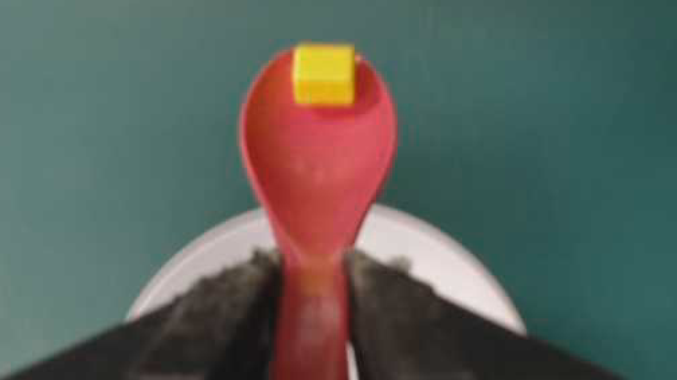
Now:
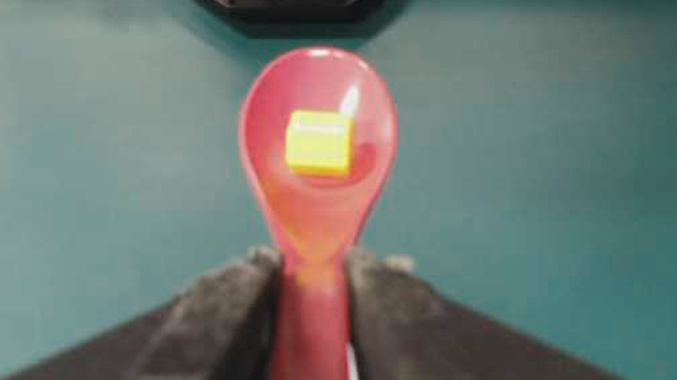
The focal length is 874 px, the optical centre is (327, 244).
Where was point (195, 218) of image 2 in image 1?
[158, 68]
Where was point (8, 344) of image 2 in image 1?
out of view
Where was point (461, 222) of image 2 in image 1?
[484, 39]
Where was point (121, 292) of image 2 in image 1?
[81, 176]
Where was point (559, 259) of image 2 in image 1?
[608, 78]
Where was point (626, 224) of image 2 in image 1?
out of view
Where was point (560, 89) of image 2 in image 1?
out of view
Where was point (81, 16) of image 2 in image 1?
out of view
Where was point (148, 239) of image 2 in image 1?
[105, 103]
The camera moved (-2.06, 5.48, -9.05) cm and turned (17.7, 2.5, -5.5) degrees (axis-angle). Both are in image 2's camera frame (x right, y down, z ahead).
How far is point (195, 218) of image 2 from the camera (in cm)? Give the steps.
Same point in image 1: (158, 68)
Lens distortion: small
Without the rotation = (158, 68) rotated by (-17.7, -2.5, 5.5) degrees = (126, 323)
Parallax in y = 323 − 218 = 105 px
Pixels from centre = 323 − 244 = 79 px
Depth = (focal length × move down − pixels from centre × move ahead) ÷ parallax = (874 × 5.48 − 79 × (-9.05)) ÷ 105 = (4789.52 − (-714.95)) ÷ 105 = 5504.47 ÷ 105 = 52.4 cm
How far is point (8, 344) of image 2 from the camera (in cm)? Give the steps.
Same point in image 1: out of view, so can't triangulate
Estimated depth ≈ 46.2 cm
